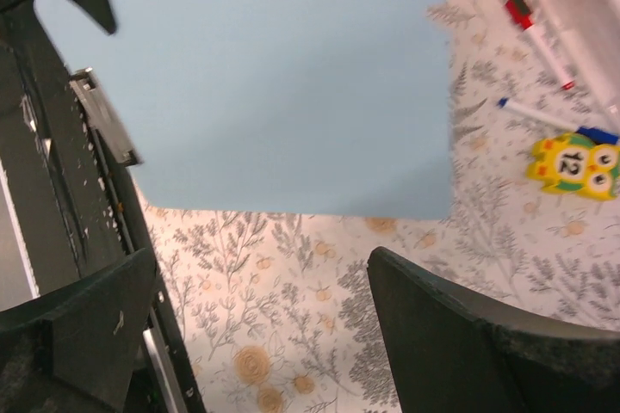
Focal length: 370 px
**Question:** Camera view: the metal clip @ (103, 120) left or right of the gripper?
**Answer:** left

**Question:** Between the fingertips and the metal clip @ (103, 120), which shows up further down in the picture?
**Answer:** the fingertips

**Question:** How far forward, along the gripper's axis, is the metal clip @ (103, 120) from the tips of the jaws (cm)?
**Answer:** 21.0

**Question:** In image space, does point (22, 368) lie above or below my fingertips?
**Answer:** below

